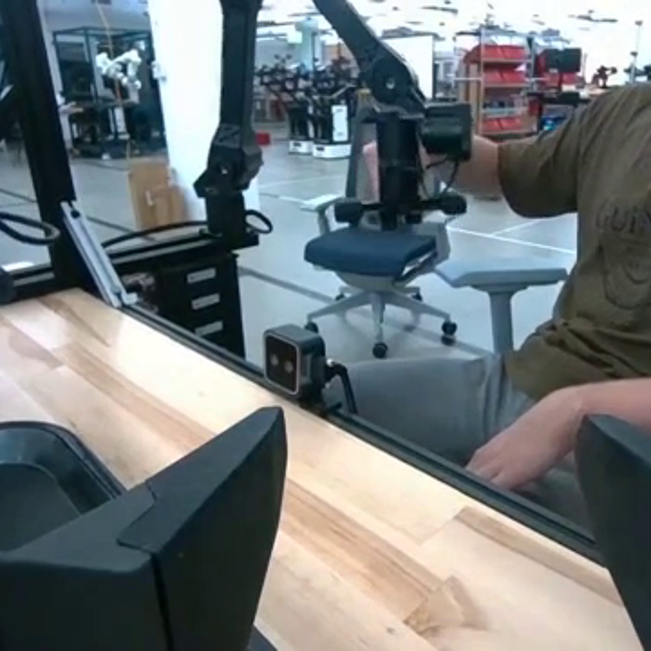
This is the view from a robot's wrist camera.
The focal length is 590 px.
<question>Find: distance between gripper tips and the black tray seen at [29, 480]. No need to be exact.</question>
<answer>Around 36 centimetres</answer>
